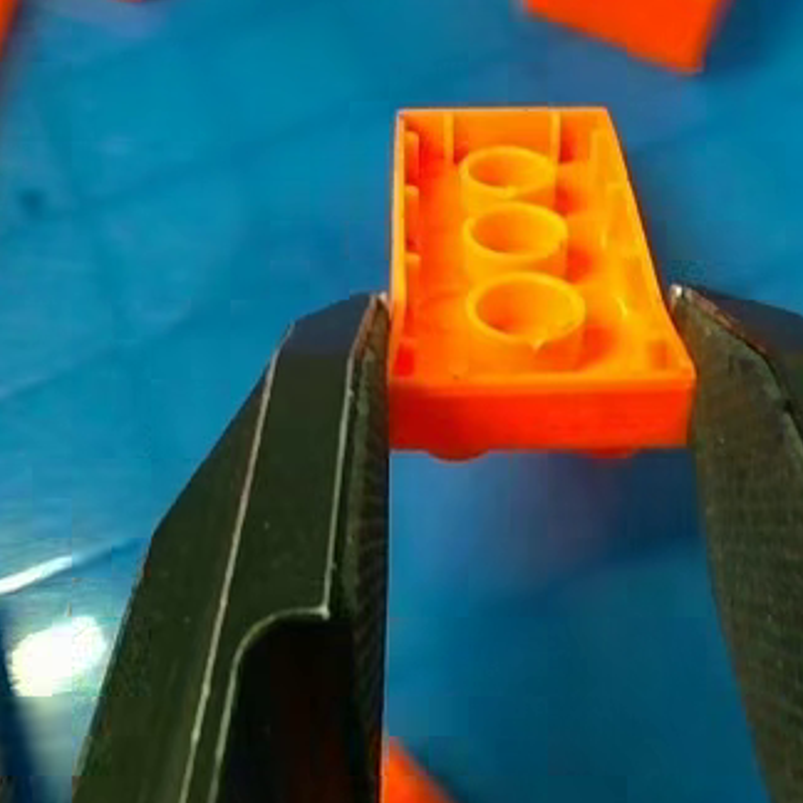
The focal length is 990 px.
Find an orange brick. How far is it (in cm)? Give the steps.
Location: (534, 335)
Edges: (392, 283), (658, 283)
Span in the image = 658 - 392 = 266 px
Actual span ≈ 2.8 cm
Distance = focal length · actual span / span in the image = 990 · 2.8 / 266 = 10.4 cm
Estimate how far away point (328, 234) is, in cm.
15.1
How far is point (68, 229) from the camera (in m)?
0.15
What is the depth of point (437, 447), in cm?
9.7
